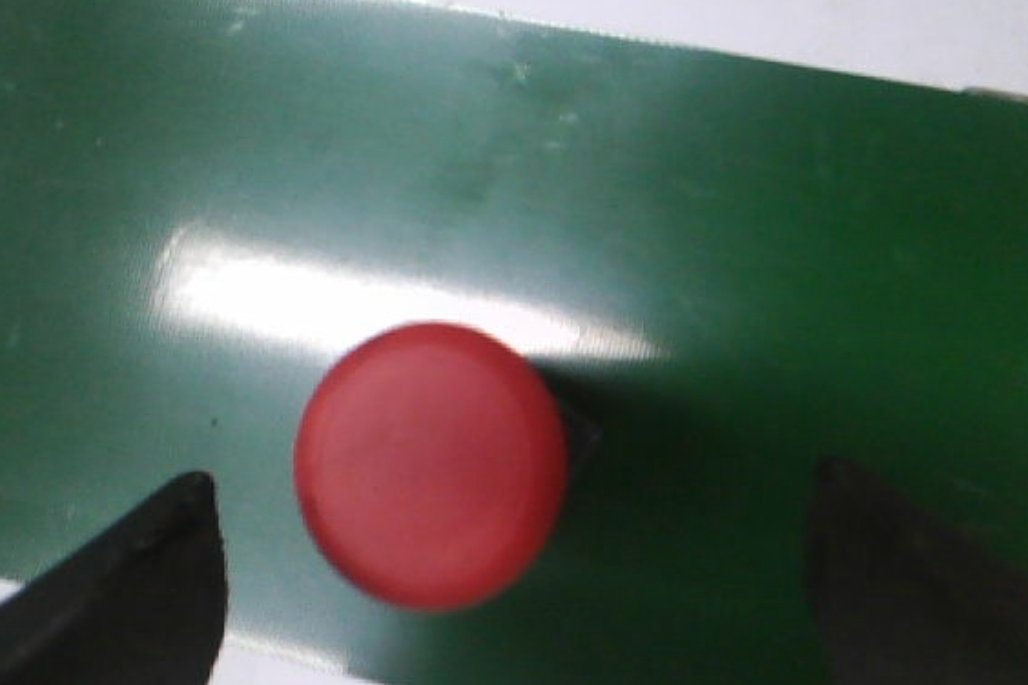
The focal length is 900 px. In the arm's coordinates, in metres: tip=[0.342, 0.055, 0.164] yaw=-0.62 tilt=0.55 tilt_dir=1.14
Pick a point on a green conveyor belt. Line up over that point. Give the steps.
Green conveyor belt: at (662, 203)
Going straight down, the gripper lands at: (533, 536)
Offset right in the image ~ 0.023 m
Offset up in the image ~ 0.064 m
Image right, in the arm's axes = (cos(yaw), sin(yaw)) = (cos(-0.62), sin(-0.62)) = (0.814, -0.581)
Image up, in the arm's axes = (-sin(yaw), cos(yaw)) = (0.581, 0.814)
Move = offset right * image right + offset up * image up = 0.023 * (0.814, -0.581) + 0.064 * (0.581, 0.814) = (0.056, 0.039) m
Goal = tip + move = (0.342, 0.055) + (0.056, 0.039) = (0.398, 0.094) m
Length of the move = sqrt(0.056**2 + 0.039**2) = 0.068 m
Lined up before the move (within 0.02 m)? 0.068 >= 0.02, so no
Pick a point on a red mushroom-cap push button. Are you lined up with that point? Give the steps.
Red mushroom-cap push button: at (431, 465)
Going straight down, the gripper lands at: (533, 536)
Offset right in the image ~ -0.013 m
Offset up in the image ~ 0.009 m
Image right, in the arm's axes = (cos(yaw), sin(yaw)) = (cos(-0.62), sin(-0.62)) = (0.814, -0.581)
Image up, in the arm's axes = (-sin(yaw), cos(yaw)) = (0.581, 0.814)
Move = offset right * image right + offset up * image up = -0.013 * (0.814, -0.581) + 0.009 * (0.581, 0.814) = (-0.005, 0.015) m
Goal = tip + move = (0.342, 0.055) + (-0.005, 0.015) = (0.337, 0.070) m
Length of the move = sqrt((-0.005)**2 + 0.015**2) = 0.016 m
Lined up (within 0.02 m)? 0.016 < 0.02, so yes
